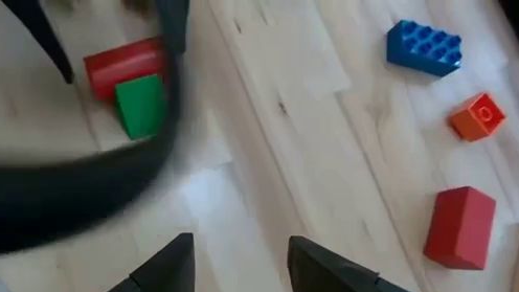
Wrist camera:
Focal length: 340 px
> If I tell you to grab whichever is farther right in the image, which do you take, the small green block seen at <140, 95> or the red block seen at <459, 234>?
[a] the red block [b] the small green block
a
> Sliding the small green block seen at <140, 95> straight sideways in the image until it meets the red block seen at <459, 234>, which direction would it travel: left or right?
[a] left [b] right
b
